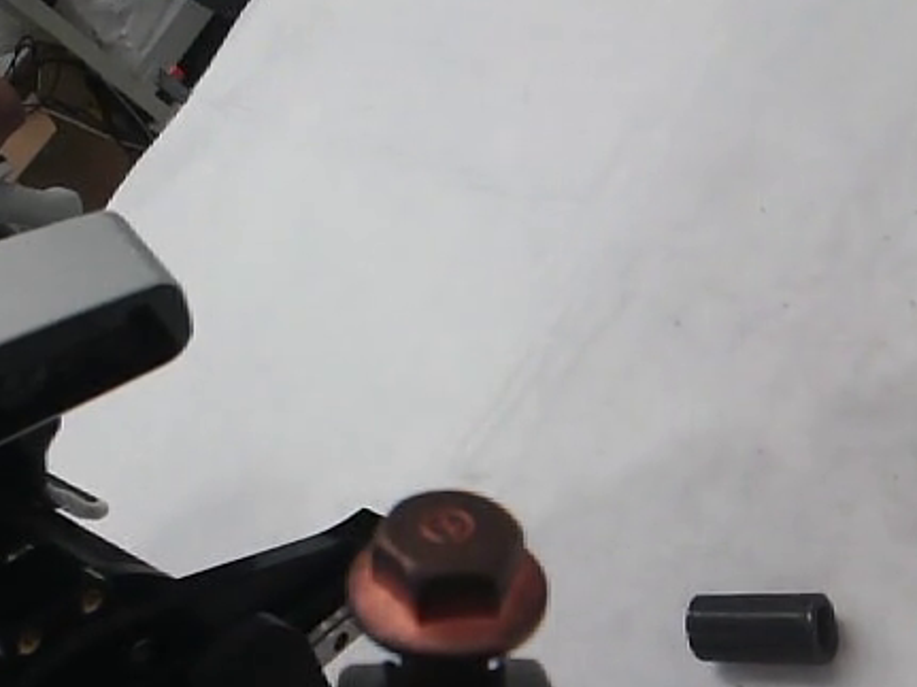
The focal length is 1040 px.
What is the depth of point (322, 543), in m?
0.18
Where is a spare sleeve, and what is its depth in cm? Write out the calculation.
Position in the image: (764, 630)
Edge pixels: (686, 629), (839, 629)
Span in pixels = 839 - 686 = 153 px
Physical span ≈ 3.7 cm
Depth = focal length × physical span / span in pixels = 1040 × 3.7 / 153 = 25.2 cm
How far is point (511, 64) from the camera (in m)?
0.46
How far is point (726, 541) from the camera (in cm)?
29.6
